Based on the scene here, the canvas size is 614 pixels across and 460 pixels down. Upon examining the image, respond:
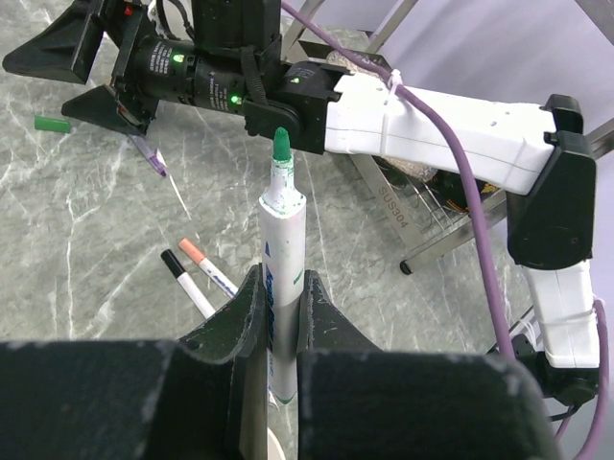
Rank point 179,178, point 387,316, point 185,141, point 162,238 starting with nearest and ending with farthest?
point 162,238, point 179,178, point 185,141, point 387,316

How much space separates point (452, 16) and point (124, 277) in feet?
2.636

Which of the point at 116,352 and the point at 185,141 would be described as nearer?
the point at 116,352

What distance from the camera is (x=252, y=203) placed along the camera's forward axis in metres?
0.479

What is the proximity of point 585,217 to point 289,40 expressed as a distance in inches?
18.36

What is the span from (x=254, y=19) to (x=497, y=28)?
635mm

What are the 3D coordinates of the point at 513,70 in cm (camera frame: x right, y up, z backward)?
(40.3, 31.4, -72.0)

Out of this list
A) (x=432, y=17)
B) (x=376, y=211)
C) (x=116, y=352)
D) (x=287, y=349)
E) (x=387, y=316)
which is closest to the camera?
(x=116, y=352)

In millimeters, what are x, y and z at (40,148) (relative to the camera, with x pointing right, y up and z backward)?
(-267, 85, -374)

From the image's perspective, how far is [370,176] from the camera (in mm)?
539

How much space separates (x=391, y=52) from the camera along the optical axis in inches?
35.10

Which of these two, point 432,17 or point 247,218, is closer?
point 247,218

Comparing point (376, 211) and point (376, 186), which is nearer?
point (376, 186)

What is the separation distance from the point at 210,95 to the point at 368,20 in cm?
68.2

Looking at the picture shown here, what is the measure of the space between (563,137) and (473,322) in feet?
1.304

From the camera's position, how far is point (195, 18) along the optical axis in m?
0.303

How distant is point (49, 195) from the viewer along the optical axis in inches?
14.11

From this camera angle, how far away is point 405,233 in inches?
20.74

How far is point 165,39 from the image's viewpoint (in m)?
0.347

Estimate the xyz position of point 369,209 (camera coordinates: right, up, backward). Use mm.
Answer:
(101, 36, -592)

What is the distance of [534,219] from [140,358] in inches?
13.38

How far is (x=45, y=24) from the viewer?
44.3cm

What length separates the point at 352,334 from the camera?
3.42 inches
